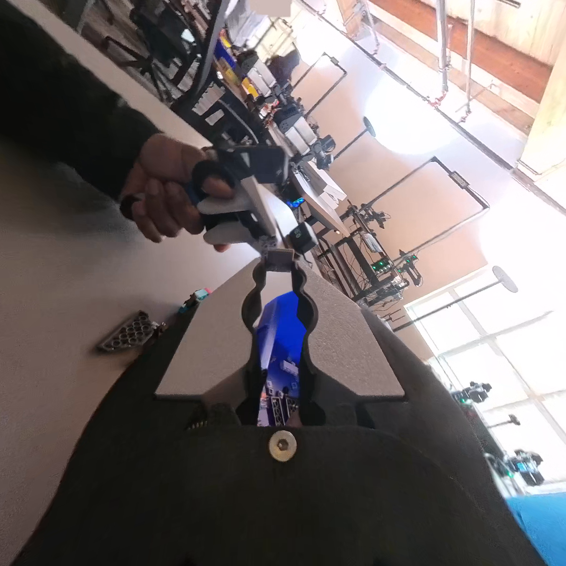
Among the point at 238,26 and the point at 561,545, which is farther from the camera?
the point at 238,26

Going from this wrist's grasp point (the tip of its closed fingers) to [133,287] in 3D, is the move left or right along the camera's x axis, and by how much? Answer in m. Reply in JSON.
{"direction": "left", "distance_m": 0.146}

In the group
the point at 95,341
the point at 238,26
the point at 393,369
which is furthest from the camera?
the point at 238,26

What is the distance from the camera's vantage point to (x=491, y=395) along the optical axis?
2929mm

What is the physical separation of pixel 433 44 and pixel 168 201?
531.1 cm

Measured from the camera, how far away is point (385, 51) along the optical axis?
4.411 meters

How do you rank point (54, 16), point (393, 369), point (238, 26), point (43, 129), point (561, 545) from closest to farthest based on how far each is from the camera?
point (393, 369)
point (43, 129)
point (561, 545)
point (54, 16)
point (238, 26)

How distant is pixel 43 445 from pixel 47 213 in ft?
0.607

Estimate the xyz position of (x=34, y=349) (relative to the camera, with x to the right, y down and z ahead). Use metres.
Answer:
(-0.164, 0.044, 0.157)

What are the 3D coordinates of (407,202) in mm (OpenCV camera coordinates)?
(1966, -1265, 3739)

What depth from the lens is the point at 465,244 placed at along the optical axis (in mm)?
3297

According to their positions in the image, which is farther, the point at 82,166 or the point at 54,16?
the point at 54,16

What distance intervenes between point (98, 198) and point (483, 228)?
13.750 feet

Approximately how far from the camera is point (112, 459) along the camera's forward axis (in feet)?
0.168

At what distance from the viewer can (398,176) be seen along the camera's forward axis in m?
3.933

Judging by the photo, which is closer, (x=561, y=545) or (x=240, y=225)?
(x=240, y=225)

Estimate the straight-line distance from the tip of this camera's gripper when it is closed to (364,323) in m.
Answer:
0.078

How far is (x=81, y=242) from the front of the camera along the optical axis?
220 millimetres

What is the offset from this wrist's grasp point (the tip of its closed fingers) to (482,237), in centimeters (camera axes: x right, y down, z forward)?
(269.3, -60.3, 304.8)

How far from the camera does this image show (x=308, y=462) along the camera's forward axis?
48mm

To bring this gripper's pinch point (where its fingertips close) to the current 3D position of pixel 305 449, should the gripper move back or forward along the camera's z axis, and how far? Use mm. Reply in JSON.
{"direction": "back", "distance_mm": 103}

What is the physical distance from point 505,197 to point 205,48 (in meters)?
3.891

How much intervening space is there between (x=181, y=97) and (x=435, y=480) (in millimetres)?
1502

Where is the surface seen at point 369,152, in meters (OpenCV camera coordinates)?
(1.554, -2.338, 4.265)

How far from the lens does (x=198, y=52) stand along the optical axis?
2.552 m

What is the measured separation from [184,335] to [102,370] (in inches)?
5.92

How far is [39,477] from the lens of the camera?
0.131 m
